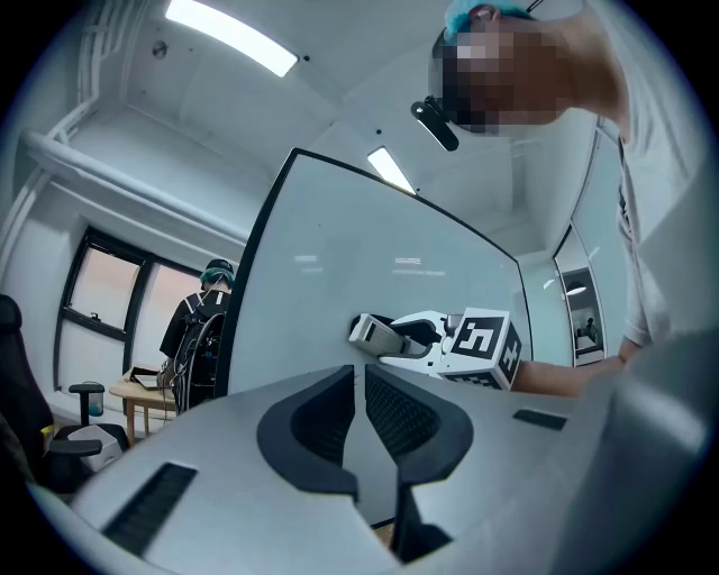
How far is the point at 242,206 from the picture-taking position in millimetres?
1604

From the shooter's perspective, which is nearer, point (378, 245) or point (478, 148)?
point (378, 245)

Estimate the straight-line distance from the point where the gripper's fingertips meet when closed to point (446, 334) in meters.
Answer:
0.15

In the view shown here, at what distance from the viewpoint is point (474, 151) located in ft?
5.22

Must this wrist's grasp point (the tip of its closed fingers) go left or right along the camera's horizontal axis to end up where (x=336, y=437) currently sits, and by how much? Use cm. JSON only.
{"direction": "left", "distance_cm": 2.2}

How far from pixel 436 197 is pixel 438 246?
2538 millimetres

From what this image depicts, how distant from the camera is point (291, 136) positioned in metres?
1.51

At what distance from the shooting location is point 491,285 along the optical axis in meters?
0.55

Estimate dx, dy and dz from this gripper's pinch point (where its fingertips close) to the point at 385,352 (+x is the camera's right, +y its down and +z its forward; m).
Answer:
(0.037, 0.062, 0.171)

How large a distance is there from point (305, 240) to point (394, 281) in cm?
20.3

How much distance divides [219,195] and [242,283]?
6.863 feet

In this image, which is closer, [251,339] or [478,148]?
[251,339]

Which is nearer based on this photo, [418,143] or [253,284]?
[253,284]

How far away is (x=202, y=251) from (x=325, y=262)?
2.24 m

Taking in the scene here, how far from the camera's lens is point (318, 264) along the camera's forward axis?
0.30 m

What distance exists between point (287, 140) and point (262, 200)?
0.78 m

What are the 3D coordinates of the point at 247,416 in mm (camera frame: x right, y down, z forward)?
(-44, 52, 50)

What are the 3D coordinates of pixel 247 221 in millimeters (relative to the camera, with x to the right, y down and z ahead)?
(-1205, -689, 1577)

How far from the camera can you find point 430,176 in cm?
208.6

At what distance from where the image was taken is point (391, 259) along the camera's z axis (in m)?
0.38

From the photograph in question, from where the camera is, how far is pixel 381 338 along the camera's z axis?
11.00 inches

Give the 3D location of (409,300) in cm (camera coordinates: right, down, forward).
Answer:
(11.0, 3.3, 36.6)

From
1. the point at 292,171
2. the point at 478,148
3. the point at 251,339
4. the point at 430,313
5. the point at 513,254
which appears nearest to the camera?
the point at 251,339

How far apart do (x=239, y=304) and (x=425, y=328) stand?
0.30 metres

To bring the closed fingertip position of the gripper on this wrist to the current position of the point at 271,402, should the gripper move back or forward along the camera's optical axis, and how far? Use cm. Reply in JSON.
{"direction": "back", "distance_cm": 4.9}

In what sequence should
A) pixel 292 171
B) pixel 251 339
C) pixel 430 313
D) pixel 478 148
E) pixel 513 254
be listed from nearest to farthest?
pixel 251 339, pixel 430 313, pixel 292 171, pixel 478 148, pixel 513 254

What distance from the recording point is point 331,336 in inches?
10.93
